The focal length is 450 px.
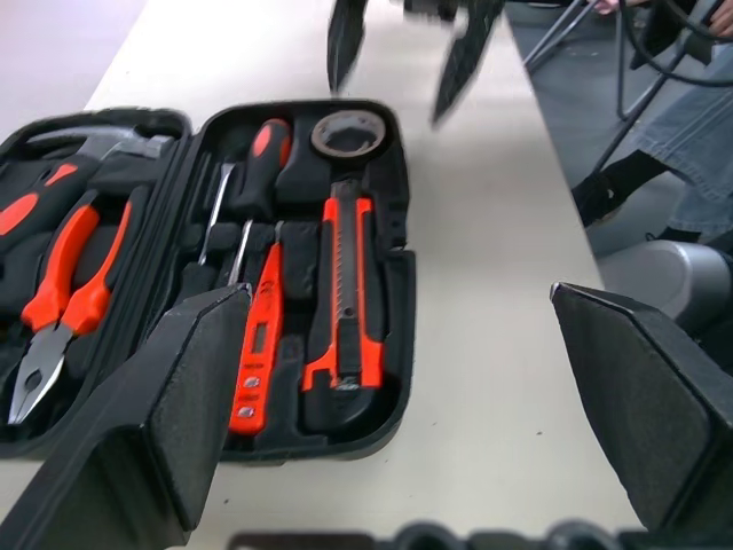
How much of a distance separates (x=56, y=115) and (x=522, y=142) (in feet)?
1.159

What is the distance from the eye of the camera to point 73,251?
0.860 feet

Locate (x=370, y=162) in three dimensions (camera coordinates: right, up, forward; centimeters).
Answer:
(0.3, 7.4, 29.4)

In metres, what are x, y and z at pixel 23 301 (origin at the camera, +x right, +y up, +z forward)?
(-0.186, -0.014, 0.243)

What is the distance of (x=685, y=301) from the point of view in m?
0.328

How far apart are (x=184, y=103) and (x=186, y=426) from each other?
0.347 metres

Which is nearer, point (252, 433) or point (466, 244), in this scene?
point (252, 433)

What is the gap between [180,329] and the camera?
0.242 ft

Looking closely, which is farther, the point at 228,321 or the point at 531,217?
the point at 531,217

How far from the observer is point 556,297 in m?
0.107

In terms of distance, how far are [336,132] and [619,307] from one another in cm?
26.4

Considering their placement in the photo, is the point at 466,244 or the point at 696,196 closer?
the point at 466,244

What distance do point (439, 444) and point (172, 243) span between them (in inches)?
7.18

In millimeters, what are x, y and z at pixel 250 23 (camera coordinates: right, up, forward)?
(-110, 240, 427)

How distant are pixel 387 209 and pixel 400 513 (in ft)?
0.521

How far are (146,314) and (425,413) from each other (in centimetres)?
15.0

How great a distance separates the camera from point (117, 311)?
0.755 feet

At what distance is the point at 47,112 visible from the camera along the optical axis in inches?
13.70

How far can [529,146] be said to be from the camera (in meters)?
0.325

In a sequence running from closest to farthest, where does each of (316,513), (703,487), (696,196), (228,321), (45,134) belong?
(703,487)
(228,321)
(316,513)
(45,134)
(696,196)

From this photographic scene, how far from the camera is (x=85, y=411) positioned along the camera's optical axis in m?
0.060

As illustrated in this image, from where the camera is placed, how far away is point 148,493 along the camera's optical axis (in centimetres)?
6.3

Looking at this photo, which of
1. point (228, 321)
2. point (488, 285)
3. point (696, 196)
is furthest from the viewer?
point (696, 196)
